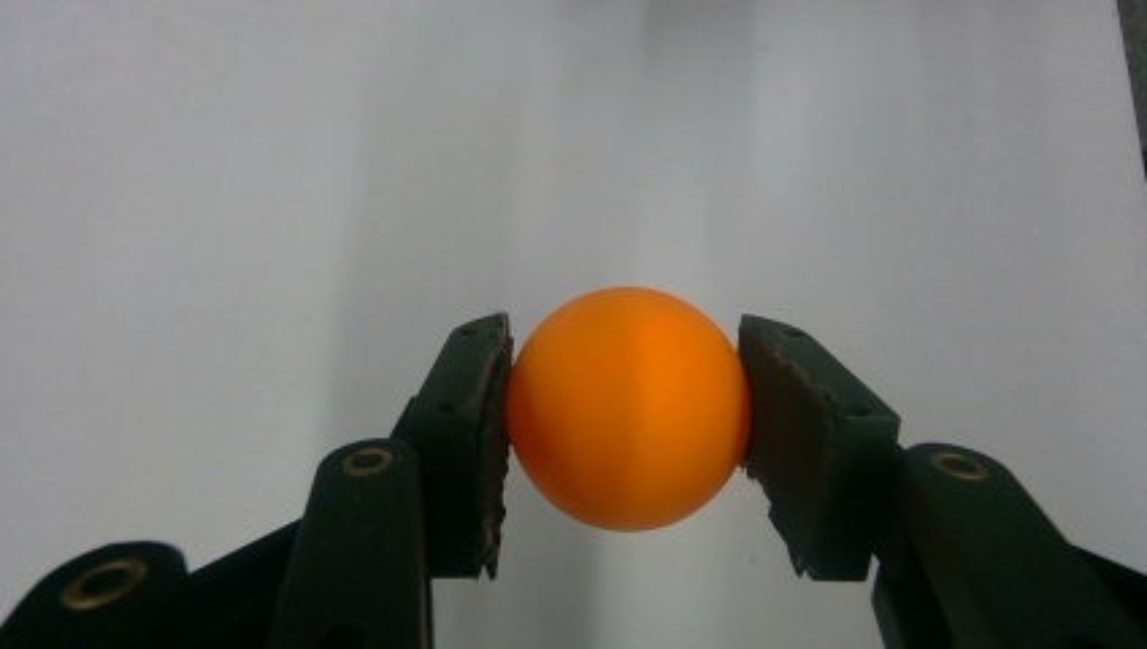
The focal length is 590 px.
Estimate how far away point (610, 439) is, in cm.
7.2
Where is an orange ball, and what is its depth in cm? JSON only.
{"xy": [626, 393], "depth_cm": 7.3}
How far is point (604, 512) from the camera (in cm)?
7.6
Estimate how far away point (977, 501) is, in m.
0.061
